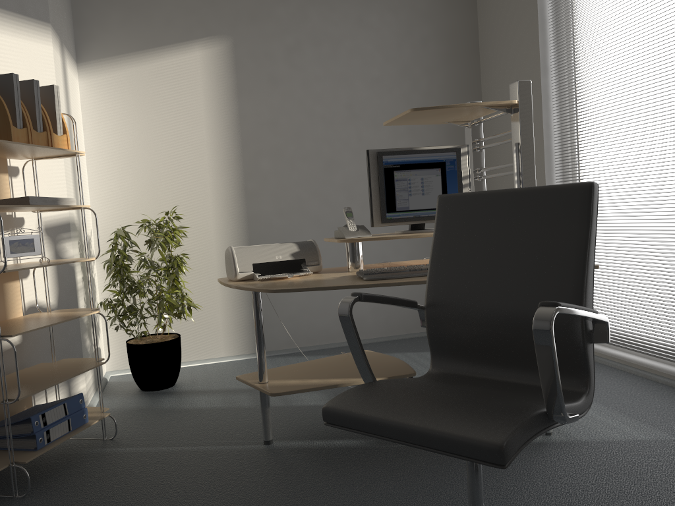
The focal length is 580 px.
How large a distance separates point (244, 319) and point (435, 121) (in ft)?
6.83

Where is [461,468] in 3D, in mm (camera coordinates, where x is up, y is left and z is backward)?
(-829, -477, -2246)

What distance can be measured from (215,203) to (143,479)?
2.25 m

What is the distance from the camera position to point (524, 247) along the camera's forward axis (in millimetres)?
1639

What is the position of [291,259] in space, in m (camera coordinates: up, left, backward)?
(-0.03, 0.22, -2.85)

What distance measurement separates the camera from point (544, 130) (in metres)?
3.95

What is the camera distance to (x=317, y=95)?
4.35 meters

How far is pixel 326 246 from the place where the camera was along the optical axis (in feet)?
14.5

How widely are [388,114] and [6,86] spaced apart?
2763 mm

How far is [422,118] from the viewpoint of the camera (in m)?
2.95

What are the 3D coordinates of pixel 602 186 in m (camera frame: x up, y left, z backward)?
(0.40, -1.60, -3.52)

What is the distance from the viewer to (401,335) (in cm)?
460

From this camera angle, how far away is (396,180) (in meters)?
2.84

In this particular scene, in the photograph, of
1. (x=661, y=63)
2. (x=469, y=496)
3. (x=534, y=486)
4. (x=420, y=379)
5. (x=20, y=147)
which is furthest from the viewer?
(x=661, y=63)

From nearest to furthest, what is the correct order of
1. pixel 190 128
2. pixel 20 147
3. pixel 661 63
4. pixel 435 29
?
pixel 20 147 → pixel 661 63 → pixel 190 128 → pixel 435 29

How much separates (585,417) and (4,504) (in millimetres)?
2456

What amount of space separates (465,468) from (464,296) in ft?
2.89

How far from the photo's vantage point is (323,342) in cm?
445

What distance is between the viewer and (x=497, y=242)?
1.70 meters

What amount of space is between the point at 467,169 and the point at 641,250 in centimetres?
131

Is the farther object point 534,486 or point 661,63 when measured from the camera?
point 661,63

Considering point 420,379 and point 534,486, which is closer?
point 420,379

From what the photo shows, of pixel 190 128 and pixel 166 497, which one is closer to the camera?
pixel 166 497
